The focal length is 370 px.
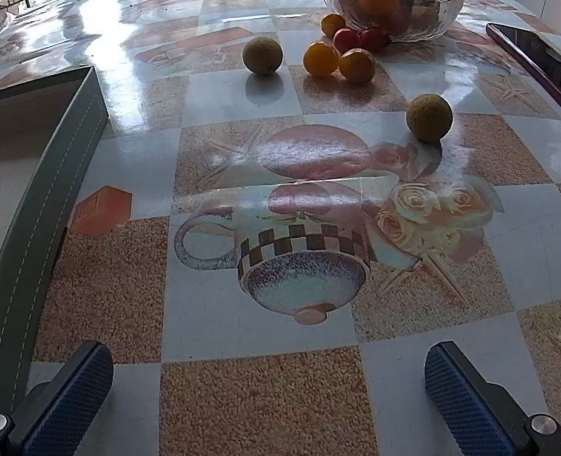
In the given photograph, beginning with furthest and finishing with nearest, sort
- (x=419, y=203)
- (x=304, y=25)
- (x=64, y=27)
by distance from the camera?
1. (x=64, y=27)
2. (x=304, y=25)
3. (x=419, y=203)

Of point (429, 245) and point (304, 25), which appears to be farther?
point (304, 25)

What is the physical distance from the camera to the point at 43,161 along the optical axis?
0.398ft

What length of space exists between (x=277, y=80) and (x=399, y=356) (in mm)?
170

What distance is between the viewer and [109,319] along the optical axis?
0.118 metres

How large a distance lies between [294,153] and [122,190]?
0.080 meters

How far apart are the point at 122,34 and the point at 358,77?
22.2 cm

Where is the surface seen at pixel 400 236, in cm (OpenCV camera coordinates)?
(4.6, 0.3, 13.9)

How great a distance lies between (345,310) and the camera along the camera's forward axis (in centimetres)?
12.1

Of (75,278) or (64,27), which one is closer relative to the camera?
(75,278)

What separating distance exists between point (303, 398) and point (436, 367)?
0.040 meters

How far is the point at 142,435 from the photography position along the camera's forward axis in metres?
0.094

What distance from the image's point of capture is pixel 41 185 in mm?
121

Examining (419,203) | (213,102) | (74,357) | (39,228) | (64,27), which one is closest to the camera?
(74,357)

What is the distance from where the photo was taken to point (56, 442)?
0.065m

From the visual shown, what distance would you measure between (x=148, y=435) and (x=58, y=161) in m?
0.112

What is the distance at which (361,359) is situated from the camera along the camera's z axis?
11.0cm

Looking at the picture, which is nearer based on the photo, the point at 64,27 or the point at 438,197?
the point at 438,197

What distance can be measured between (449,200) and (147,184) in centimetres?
13.3

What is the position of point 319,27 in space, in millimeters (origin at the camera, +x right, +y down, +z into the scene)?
(33, -163, 273)

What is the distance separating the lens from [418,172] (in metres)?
0.163

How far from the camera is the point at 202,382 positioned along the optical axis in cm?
10.5

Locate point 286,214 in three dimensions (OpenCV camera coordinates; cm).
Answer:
(0.2, -0.5, 14.6)
